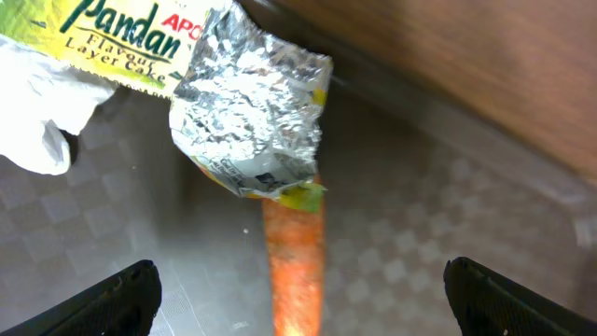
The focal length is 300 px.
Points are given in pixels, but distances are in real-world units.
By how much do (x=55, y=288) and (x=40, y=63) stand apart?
0.314 feet

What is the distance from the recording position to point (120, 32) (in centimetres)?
12.5

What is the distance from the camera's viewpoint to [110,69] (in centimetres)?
12.4

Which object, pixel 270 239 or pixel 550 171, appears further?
pixel 550 171

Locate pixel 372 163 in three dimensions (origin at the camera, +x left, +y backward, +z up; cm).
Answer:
(-4.0, -16.9, 0.3)

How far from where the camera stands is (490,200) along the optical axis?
0.191 m

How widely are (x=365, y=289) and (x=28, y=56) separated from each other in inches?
7.37

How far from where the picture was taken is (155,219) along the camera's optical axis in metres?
0.142

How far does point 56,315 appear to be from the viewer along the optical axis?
0.065 m

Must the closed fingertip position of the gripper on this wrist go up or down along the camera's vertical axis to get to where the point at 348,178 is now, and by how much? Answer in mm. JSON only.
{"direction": "up", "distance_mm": 28}

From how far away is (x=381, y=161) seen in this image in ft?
0.561

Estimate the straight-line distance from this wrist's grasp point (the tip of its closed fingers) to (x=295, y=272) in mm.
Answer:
40

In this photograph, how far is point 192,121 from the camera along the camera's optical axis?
4.76 inches

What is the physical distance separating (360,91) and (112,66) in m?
0.119

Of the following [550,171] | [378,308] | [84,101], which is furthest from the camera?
[550,171]

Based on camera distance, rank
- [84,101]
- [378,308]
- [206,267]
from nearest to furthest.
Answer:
[84,101] < [206,267] < [378,308]

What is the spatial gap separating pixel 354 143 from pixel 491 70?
0.109 metres

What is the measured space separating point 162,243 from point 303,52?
11.4cm

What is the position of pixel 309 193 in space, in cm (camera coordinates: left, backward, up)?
(-0.3, -10.9, -0.9)

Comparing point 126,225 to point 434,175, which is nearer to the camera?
point 126,225

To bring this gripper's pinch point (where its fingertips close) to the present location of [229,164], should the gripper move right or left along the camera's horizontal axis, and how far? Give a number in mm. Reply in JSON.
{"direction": "left", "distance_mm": 24}

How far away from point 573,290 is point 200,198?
0.257 metres

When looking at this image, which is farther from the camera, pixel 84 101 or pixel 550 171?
pixel 550 171

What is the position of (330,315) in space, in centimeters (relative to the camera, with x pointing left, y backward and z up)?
(-1.6, -16.5, -8.1)

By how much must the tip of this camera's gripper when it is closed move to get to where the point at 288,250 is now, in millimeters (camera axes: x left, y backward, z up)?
(4, -37, -2)

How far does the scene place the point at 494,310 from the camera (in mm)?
68

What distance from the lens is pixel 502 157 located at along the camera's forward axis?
0.630 ft
